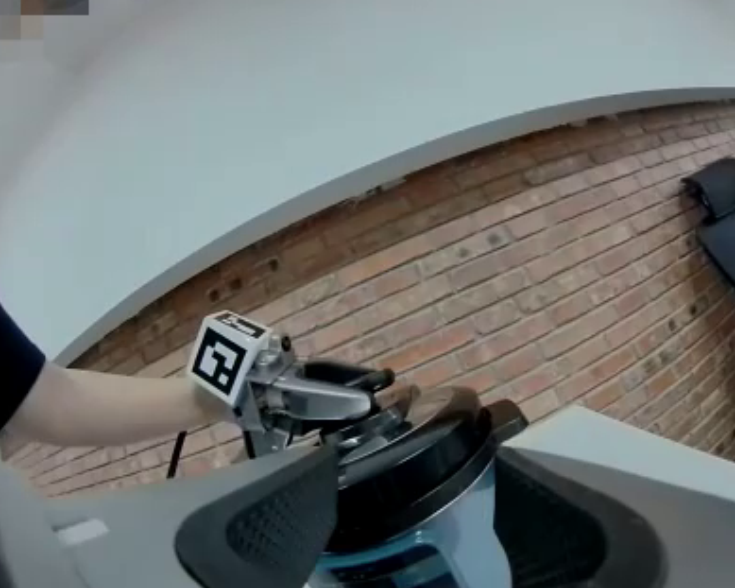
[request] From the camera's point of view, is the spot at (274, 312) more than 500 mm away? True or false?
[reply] true
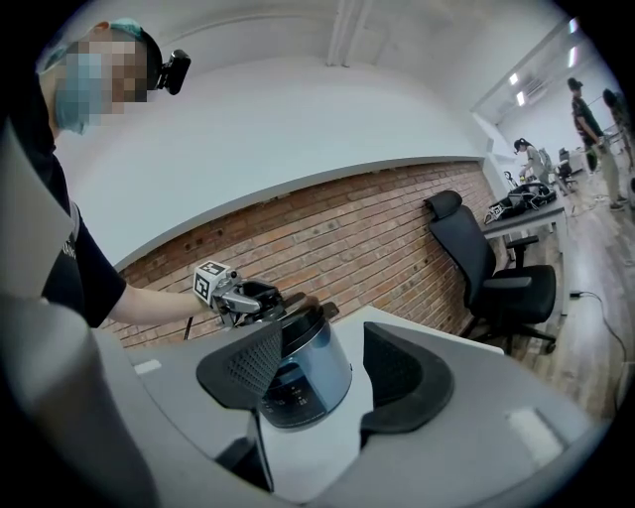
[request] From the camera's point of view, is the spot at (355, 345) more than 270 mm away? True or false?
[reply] true
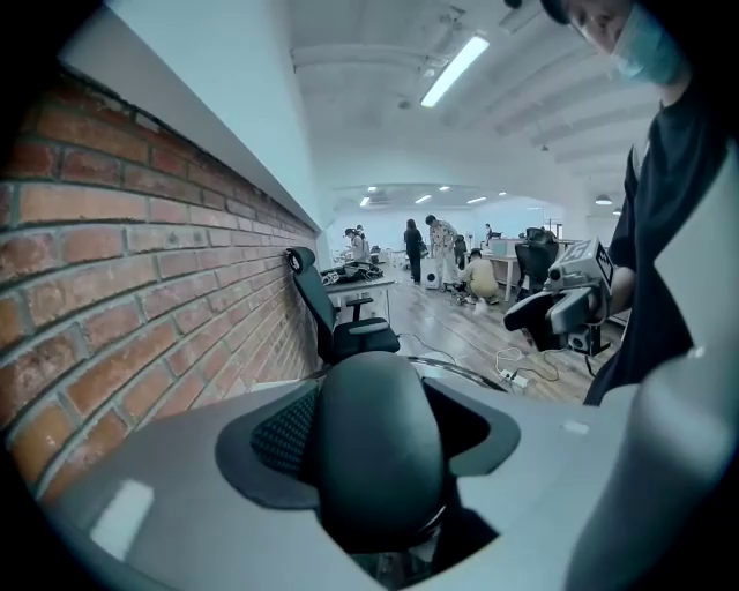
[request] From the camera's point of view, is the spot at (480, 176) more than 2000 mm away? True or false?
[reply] true
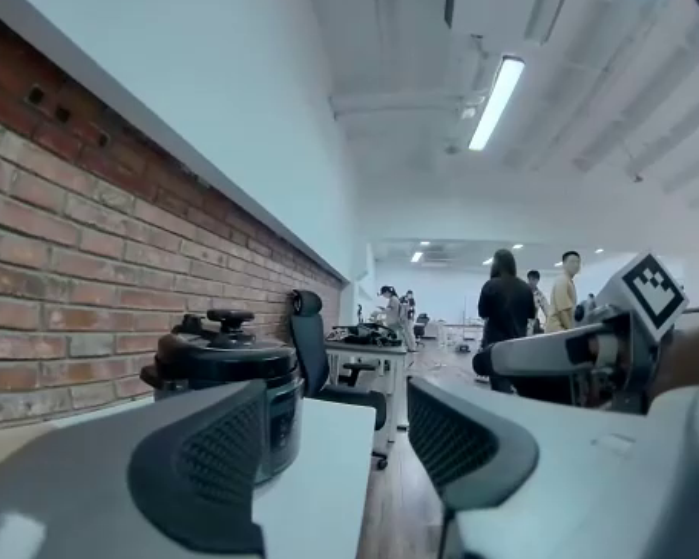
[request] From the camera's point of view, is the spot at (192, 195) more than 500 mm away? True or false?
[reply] true
